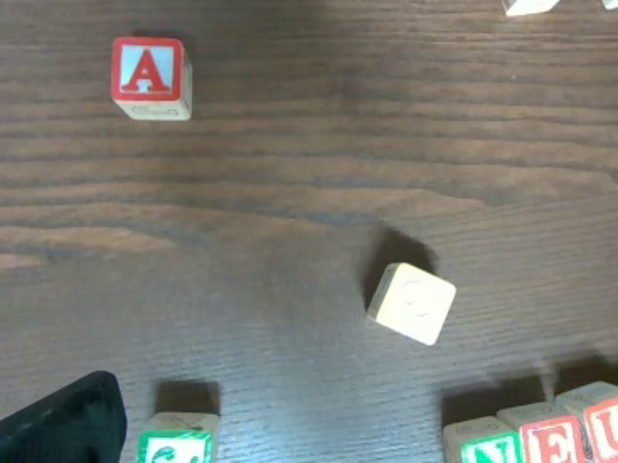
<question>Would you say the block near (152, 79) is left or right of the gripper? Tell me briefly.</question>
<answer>Going by the photo, left.</answer>
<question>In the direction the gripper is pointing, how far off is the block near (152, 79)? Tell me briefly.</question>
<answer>17.6 cm or so.</answer>
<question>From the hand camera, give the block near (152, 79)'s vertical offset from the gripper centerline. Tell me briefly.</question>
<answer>Approximately 1.7 cm up.</answer>
